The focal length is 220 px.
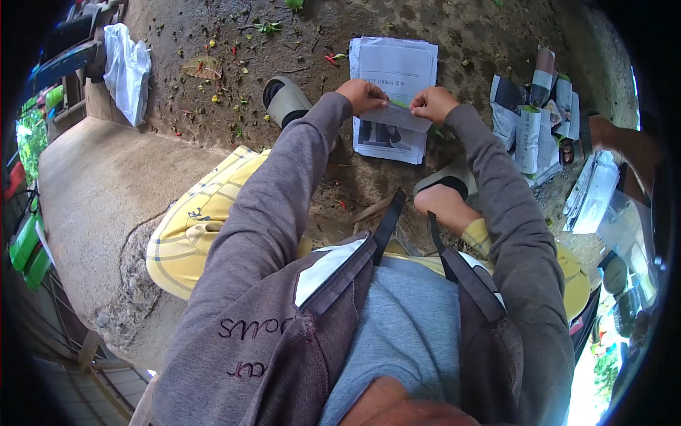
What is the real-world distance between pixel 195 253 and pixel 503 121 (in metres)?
0.64

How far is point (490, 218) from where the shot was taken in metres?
0.27

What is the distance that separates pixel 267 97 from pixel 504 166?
0.52 meters

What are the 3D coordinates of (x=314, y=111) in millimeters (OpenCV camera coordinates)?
(-36, -165, 320)

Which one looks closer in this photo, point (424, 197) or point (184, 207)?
point (184, 207)

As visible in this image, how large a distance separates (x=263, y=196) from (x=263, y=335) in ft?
0.57

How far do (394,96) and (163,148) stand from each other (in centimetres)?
79.6

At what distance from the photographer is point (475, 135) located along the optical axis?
262 millimetres

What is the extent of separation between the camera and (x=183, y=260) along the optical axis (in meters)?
0.25

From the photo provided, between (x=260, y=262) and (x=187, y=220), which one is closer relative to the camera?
(x=260, y=262)

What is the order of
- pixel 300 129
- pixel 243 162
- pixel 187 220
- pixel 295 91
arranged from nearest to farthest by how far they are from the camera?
pixel 187 220
pixel 300 129
pixel 243 162
pixel 295 91

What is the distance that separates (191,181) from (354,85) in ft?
1.60

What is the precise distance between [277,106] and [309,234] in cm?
46.1

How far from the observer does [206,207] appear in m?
0.28

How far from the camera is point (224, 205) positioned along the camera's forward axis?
297mm

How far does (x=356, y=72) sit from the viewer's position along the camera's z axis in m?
0.41

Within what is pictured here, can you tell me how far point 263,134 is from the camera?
1.894 feet

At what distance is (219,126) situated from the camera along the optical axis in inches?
23.22

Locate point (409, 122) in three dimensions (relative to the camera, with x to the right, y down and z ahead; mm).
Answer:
(153, -195, 416)

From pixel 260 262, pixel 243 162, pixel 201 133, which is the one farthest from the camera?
pixel 201 133

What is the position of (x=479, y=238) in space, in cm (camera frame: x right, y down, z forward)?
(28.0, 4.9, 35.9)

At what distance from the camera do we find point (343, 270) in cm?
18.1

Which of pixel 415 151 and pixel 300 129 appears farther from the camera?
pixel 415 151
